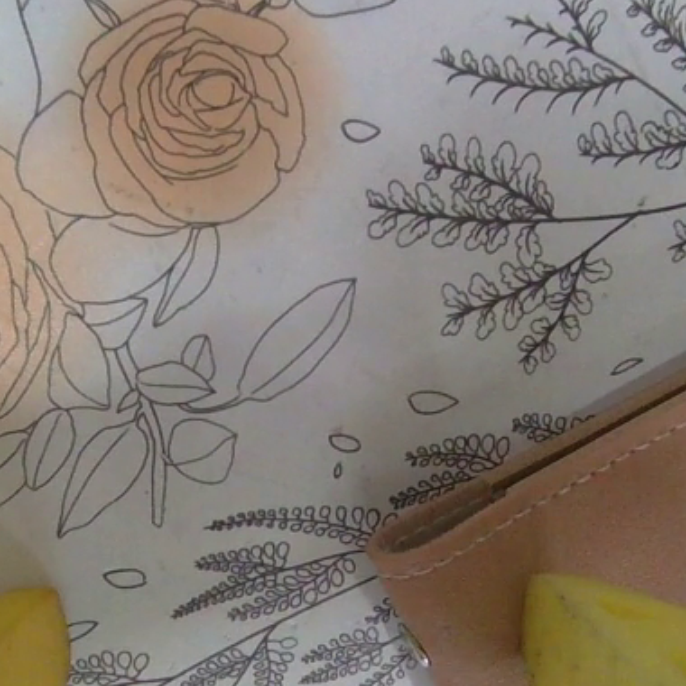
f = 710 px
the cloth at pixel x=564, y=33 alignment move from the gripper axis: 3.4 cm to the right, 7.0 cm up
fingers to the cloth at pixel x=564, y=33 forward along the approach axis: 2.8 cm
